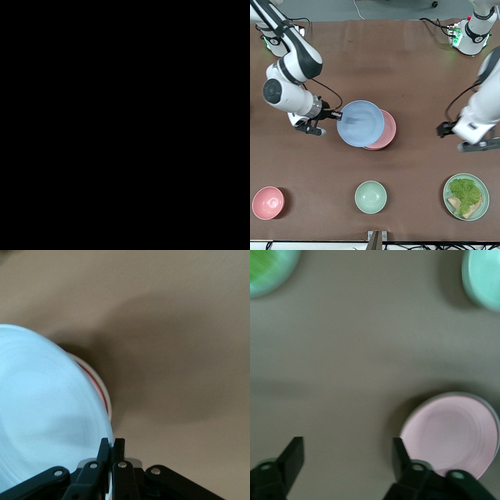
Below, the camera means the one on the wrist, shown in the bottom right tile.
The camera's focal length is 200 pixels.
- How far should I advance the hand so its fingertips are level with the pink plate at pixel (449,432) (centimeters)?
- I'd say 20.7 cm.
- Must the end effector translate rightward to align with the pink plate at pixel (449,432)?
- Yes
